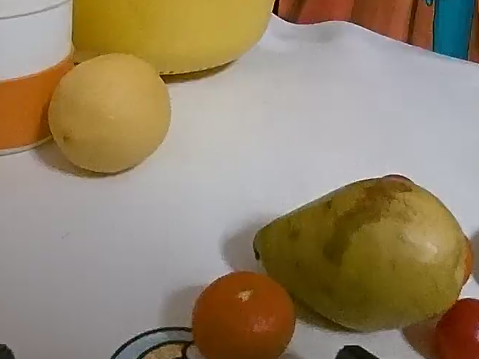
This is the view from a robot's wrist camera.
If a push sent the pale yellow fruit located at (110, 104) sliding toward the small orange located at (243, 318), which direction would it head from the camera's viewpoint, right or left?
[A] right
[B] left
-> [A]
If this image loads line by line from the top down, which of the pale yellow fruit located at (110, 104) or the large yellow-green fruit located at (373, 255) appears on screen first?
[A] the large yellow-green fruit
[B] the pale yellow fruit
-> [B]
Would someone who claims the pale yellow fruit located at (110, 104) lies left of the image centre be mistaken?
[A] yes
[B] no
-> [B]
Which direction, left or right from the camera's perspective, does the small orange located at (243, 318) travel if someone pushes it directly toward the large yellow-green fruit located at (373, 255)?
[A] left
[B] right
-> [B]
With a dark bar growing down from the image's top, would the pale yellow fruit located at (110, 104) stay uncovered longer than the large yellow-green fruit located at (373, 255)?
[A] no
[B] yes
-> [A]
